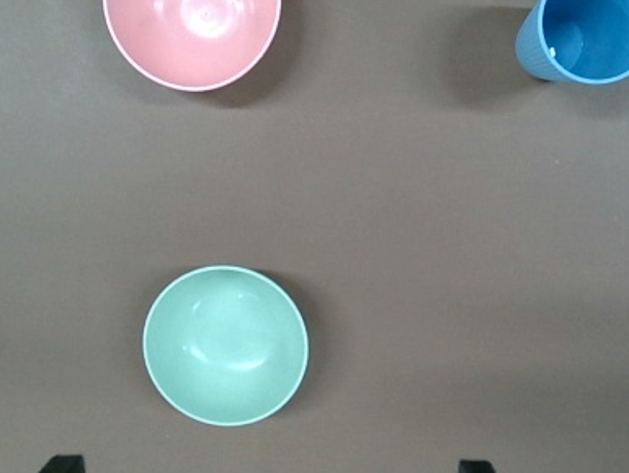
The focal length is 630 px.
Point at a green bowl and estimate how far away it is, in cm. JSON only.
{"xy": [226, 337], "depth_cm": 56.4}
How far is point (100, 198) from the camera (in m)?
0.553
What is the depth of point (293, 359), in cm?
54.2
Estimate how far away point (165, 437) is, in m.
0.585
